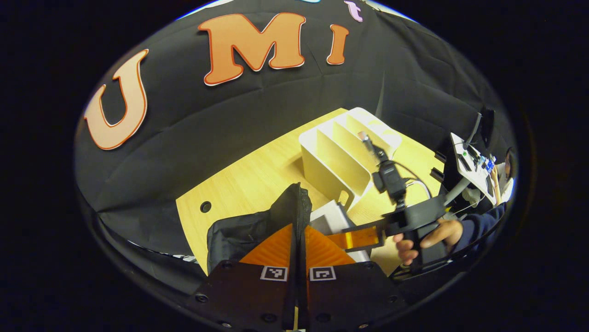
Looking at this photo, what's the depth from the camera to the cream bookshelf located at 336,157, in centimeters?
45.4
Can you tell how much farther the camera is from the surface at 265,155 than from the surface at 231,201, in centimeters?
15.3
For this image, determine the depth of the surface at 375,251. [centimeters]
33.9
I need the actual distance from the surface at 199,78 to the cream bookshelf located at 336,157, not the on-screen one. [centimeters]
49.8
